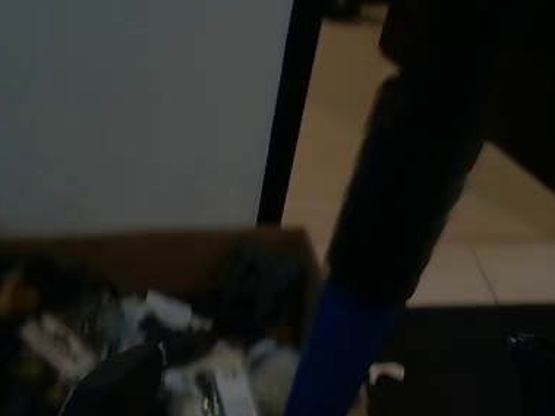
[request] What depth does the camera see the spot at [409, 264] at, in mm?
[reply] Its depth is about 87 millimeters.
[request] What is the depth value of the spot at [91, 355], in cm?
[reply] I'd say 59.6 centimeters.
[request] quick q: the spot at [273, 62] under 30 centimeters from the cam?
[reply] no
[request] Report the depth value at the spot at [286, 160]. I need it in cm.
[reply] I'd say 66.1 centimeters.
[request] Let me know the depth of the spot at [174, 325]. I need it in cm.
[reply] Somewhere near 63.0 centimeters.
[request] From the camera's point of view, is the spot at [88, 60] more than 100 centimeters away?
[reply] no
